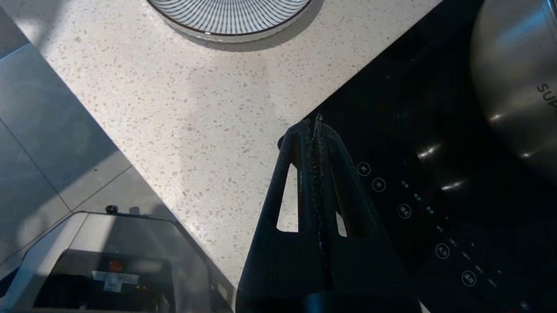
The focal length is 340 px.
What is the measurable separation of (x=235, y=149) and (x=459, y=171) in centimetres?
19.3

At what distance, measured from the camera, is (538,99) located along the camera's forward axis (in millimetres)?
223

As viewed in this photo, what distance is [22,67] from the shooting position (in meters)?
1.159

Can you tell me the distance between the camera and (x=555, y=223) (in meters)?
0.280

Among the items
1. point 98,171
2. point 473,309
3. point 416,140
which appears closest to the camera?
point 473,309

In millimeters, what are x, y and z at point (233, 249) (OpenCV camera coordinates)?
(-35, 72, 263)

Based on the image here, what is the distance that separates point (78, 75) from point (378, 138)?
0.270 metres

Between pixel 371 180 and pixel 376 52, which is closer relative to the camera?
pixel 371 180

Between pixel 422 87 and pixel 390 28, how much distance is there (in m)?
0.070

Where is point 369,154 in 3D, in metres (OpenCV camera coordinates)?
(0.078, -0.001, 0.286)

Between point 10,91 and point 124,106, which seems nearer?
point 124,106

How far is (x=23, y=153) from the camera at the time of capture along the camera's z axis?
1082 millimetres

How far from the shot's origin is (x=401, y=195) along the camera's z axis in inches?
10.93

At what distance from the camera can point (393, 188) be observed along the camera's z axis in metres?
0.279

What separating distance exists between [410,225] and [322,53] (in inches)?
6.76

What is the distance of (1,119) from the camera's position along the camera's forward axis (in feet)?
3.642

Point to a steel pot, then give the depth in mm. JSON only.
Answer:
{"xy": [531, 76], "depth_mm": 222}

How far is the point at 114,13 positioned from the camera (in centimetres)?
31.1
